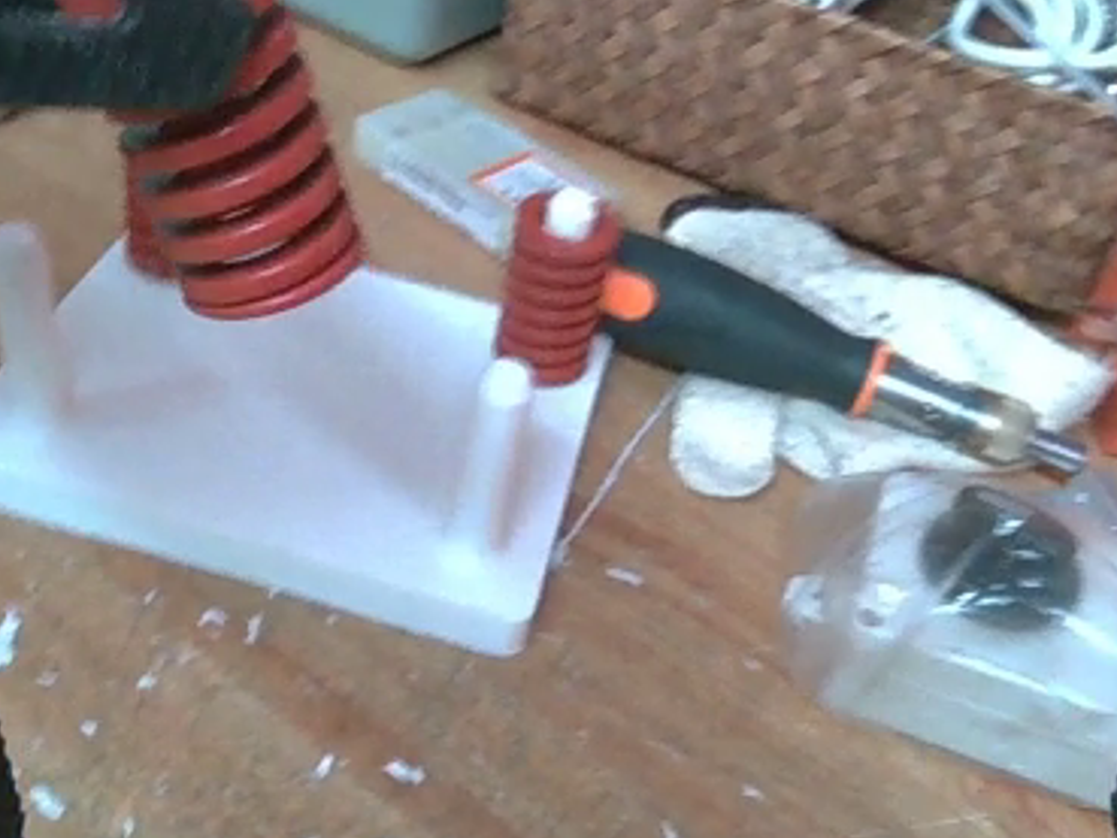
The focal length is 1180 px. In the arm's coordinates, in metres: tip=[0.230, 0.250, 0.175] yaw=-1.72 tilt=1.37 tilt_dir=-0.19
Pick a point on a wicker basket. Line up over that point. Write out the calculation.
Wicker basket: pixel (942, 161)
Going straight down, the gripper lands: below the image
Offset right in the image ≈ 0.156 m
Offset up in the image ≈ 0.325 m
Image right, in the arm's axes = (cos(yaw), sin(yaw)) = (cos(-1.72), sin(-1.72)) = (-0.149, -0.989)
Image up, in the arm's axes = (-sin(yaw), cos(yaw)) = (0.989, -0.149)
Move = offset right × image right + offset up × image up = 0.156 × (-0.149, -0.989) + 0.325 × (0.989, -0.149) = (0.298, -0.203) m
New position = tip + move = (0.230, 0.250) + (0.298, -0.203) = (0.528, 0.047) m
Distance to move = √(0.298² + (-0.203)²) = 0.361 m
Lined up to begin with (within 0.02 m)? 0.361 ≥ 0.02, so no
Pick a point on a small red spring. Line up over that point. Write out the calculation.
Small red spring: pixel (558, 258)
Going straight down, the gripper lands: below the image
Offset right in the image ≈ 0.014 m
Offset up in the image ≈ 0.215 m
Image right, in the arm's axes = (cos(yaw), sin(yaw)) = (cos(-1.72), sin(-1.72)) = (-0.149, -0.989)
Image up, in the arm's axes = (-sin(yaw), cos(yaw)) = (0.989, -0.149)
Move = offset right × image right + offset up × image up = 0.014 × (-0.149, -0.989) + 0.215 × (0.989, -0.149) = (0.211, -0.046) m
New position = tip + move = (0.230, 0.250) + (0.211, -0.046) = (0.441, 0.204) m
Distance to move = √(0.211² + (-0.046)²) = 0.216 m
Lined up to begin with (within 0.02 m)? 0.216 ≥ 0.02, so no
